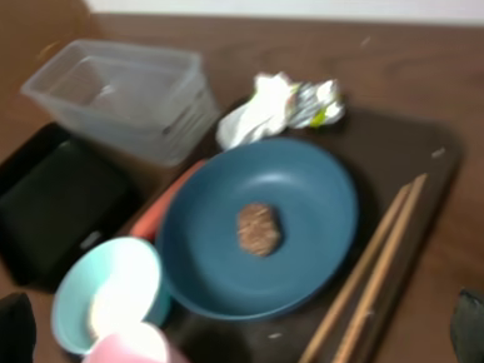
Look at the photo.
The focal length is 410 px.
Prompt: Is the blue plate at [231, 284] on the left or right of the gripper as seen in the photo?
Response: left

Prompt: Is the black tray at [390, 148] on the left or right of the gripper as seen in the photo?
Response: right

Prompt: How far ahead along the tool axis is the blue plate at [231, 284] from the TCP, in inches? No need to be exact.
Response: roughly 10 inches

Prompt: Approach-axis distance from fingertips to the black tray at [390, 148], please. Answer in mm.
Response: roughly 355 millimeters

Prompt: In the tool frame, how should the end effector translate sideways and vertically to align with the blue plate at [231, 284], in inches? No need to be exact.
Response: left by 1 inch, down by 8 inches

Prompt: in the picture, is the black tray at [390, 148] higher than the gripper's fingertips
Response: yes

